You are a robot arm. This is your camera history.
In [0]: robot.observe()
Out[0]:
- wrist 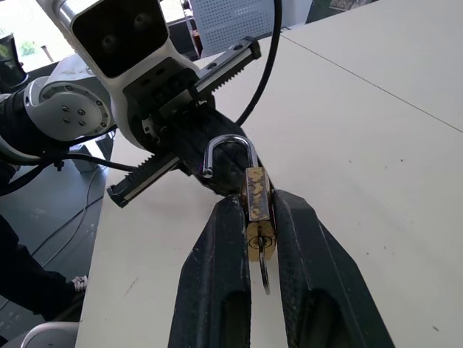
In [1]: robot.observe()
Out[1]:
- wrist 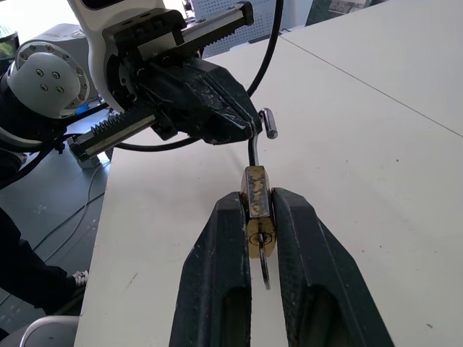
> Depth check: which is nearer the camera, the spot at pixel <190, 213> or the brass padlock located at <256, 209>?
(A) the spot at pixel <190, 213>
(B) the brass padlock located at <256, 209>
B
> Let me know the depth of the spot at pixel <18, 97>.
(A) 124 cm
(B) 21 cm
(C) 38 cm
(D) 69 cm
B
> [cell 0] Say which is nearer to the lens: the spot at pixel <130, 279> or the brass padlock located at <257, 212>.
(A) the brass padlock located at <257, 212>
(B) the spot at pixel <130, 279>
A
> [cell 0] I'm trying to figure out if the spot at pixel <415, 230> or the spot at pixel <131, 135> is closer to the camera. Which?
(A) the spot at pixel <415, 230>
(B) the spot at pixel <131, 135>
B
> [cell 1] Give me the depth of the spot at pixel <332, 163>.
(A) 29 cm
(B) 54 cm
A
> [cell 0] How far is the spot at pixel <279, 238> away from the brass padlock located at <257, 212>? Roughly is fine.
1 cm
